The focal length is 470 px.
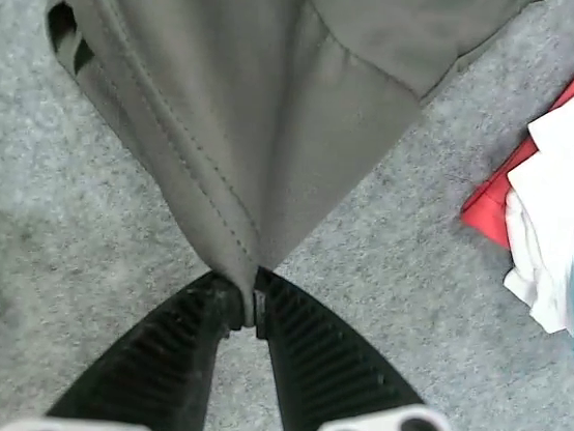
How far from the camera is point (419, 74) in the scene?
0.653 feet

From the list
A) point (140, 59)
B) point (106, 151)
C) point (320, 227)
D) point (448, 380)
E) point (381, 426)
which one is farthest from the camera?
point (448, 380)

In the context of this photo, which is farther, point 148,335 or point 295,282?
point 295,282

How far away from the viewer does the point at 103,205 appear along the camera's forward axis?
0.190 metres

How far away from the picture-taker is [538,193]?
0.707ft

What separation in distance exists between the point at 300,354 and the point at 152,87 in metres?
0.096

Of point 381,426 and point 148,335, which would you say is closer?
point 381,426

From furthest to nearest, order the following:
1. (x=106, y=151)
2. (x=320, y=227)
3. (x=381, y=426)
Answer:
(x=320, y=227) > (x=106, y=151) > (x=381, y=426)

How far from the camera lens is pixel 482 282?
0.882 feet

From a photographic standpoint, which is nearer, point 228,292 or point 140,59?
point 228,292

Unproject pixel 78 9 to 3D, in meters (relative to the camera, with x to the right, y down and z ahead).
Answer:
(-0.066, -0.065, 0.149)

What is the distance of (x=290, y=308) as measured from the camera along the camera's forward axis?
0.116m

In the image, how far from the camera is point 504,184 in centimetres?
22.5

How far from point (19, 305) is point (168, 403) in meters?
0.142

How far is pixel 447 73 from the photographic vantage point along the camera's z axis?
0.205 meters

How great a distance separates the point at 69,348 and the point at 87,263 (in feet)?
0.142

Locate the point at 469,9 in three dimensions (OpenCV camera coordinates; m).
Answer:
(0.075, -0.085, 0.197)

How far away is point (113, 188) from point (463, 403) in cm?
25.7

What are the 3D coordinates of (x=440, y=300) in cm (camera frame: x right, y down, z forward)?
(8.6, 4.8, 26.6)

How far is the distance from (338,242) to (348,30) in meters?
0.097

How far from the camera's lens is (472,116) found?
22.5 centimetres

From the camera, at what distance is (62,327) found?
205 mm

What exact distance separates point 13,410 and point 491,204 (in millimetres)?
242
